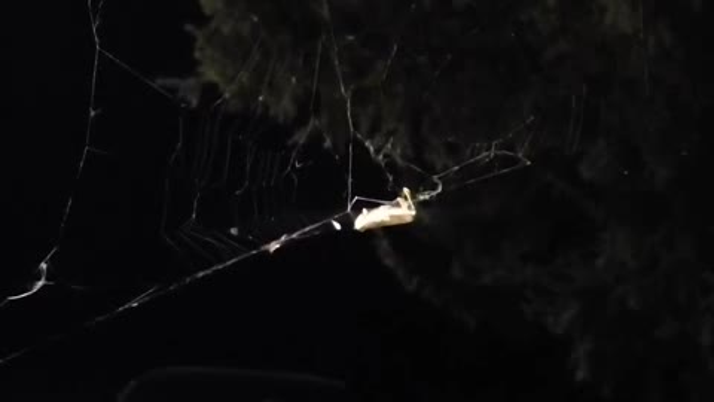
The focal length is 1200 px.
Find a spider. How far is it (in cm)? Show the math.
Position in the image: (387, 213)
Edge pixels: (354, 227), (412, 204)
Apparent size = √((412 - 354)² + (227 - 204)²) = 62 px
True size ≈ 2.0 cm
Depth = focal length · true size / apparent size = 1200 · 2.0 / 62 = 38.7 cm
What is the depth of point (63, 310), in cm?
41.7
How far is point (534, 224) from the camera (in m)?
0.389
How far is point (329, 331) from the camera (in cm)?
47.7
